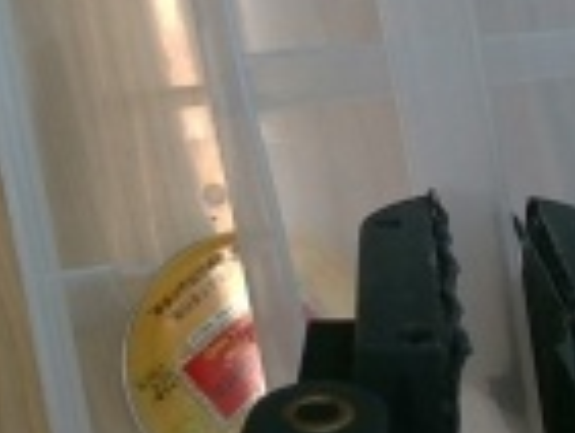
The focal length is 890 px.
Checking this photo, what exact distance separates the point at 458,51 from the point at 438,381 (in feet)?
0.184

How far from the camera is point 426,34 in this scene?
119 millimetres

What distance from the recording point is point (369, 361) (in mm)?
77

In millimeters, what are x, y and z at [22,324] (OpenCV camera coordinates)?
(-71, 29, 252)

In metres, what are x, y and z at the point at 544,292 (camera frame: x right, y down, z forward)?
(0.026, 0.008, 0.087)

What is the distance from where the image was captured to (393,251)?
0.306ft

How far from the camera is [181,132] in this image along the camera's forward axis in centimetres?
27.2

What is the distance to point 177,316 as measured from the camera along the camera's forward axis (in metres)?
0.234

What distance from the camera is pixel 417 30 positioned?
0.119 metres

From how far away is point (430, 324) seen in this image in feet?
0.262

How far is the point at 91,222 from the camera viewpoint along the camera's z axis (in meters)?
0.261

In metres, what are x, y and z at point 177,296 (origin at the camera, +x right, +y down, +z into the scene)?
(-0.027, 0.021, 0.235)

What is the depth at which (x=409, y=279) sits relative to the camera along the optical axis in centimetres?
8.7
